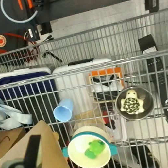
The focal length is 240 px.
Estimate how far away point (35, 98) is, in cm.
74.7
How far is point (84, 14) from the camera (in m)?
1.222
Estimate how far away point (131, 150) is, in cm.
145.7
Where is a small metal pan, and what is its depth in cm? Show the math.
Position in the image: (147, 101)
Endpoints: (117, 109), (152, 97)
Size in pixels = √((152 − 117)² + (109 − 97)²) = 37 px
Actual size ≈ 9.3 cm
Depth = focal length × actual size ÷ size in pixels = 240 × 9.3 ÷ 37 = 60.3 cm
